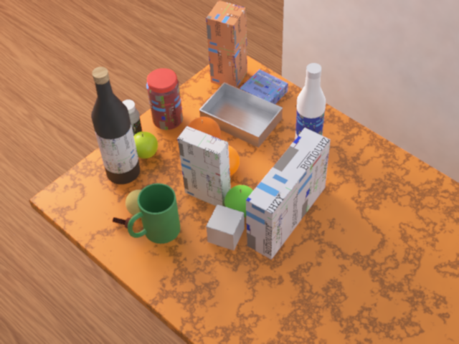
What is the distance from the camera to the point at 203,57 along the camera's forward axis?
3.218 metres

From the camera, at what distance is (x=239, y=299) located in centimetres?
142.1

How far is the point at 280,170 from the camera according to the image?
4.636ft

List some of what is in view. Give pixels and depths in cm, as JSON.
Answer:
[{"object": "block", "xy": [225, 227], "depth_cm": 145.7}, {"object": "box", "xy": [227, 44], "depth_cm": 167.1}]

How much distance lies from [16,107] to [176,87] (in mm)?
1640

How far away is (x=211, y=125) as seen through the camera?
5.307ft

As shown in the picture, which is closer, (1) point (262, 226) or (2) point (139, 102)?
(1) point (262, 226)

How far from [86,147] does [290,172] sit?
1656 mm

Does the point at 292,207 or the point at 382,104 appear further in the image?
the point at 382,104

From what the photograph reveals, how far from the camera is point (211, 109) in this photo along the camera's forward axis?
1.735 metres

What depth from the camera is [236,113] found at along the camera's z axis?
172.4 cm

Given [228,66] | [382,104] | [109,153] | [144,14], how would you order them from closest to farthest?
[109,153], [228,66], [382,104], [144,14]

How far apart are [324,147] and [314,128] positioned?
0.463ft

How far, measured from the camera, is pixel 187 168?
150.7cm

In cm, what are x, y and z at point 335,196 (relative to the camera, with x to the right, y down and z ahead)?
(22.6, 5.1, 156.8)

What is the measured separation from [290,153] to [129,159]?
0.353 metres

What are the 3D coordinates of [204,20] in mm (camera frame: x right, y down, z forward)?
(-114, -698, 3375)

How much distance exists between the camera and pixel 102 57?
10.632ft
